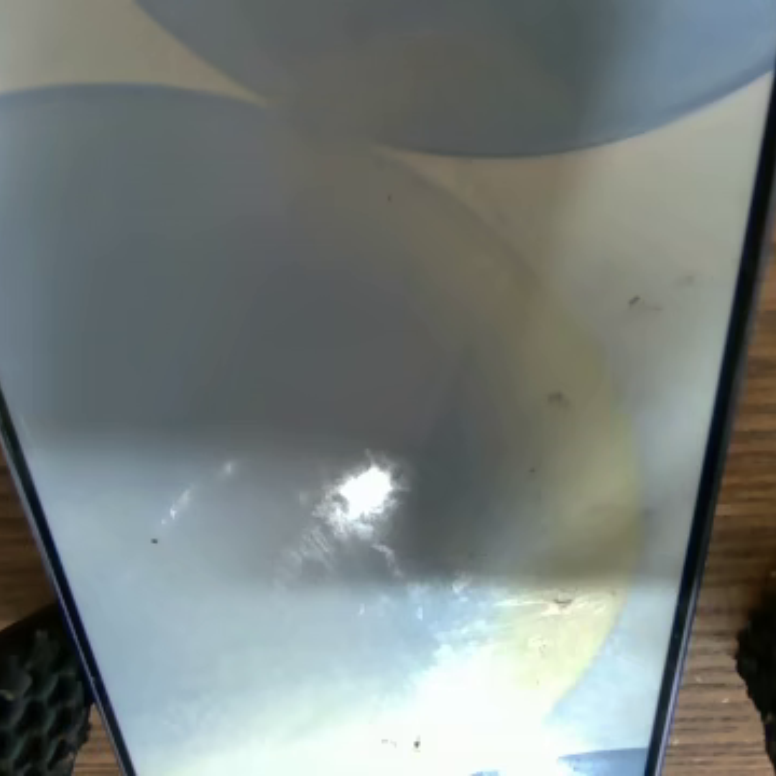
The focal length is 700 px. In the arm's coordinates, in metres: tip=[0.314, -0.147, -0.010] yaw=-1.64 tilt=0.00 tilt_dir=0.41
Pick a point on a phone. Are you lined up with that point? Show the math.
Phone: pixel (348, 236)
Spot straight below the gripper: (398, 637)
Gap right in the image ≈ -0.005 m
Gap up in the image ≈ 0.056 m
Image right, in the arm's axes = (cos(yaw), sin(yaw)) = (cos(-1.64), sin(-1.64)) = (-0.069, -0.998)
Image up, in the arm's axes = (-sin(yaw), cos(yaw)) = (0.998, -0.069)
Move = gap right * image right + gap up * image up = -0.005 * (-0.069, -0.998) + 0.056 * (0.998, -0.069) = (0.056, 0.001) m
Goal = tip + move = (0.314, -0.147) + (0.056, 0.001) = (0.370, -0.146) m
Distance to move = sqrt(0.056^2 + 0.001^2) = 0.056 m
Lined up (within 0.02 m)? 0.056 >= 0.02, so no
